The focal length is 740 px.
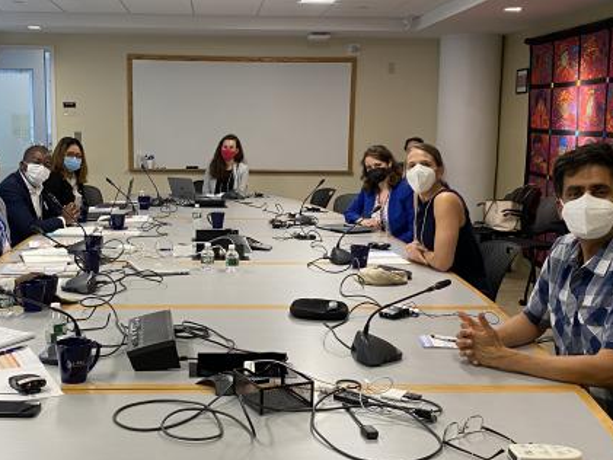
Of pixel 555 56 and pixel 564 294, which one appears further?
pixel 555 56

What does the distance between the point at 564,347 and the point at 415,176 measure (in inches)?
63.7

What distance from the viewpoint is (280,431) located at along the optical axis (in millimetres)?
1614

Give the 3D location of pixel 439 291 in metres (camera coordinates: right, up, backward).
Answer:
(0.53, -0.25, -3.07)

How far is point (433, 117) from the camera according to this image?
904 centimetres

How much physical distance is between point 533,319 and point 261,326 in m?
0.86

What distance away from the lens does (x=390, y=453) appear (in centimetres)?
155

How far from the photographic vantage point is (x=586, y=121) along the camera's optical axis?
22.1 ft

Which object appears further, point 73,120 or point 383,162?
point 73,120

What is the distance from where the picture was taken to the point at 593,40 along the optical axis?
21.6 ft

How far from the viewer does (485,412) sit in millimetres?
1775

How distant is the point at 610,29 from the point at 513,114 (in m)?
1.96

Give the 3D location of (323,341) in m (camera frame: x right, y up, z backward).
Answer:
(0.05, -0.34, -2.31)

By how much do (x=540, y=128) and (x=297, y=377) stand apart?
625 cm

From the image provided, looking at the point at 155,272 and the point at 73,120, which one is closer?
the point at 155,272

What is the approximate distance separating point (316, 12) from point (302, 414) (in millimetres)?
6268

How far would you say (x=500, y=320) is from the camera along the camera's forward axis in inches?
104

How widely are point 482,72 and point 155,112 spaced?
367 cm

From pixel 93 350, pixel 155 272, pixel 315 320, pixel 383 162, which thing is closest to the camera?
pixel 93 350

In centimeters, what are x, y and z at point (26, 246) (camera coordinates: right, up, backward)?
(-152, -9, -389)

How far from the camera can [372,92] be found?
29.0 ft

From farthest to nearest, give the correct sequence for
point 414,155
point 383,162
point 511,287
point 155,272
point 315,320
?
point 511,287
point 383,162
point 414,155
point 155,272
point 315,320

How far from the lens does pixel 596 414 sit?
1790 millimetres
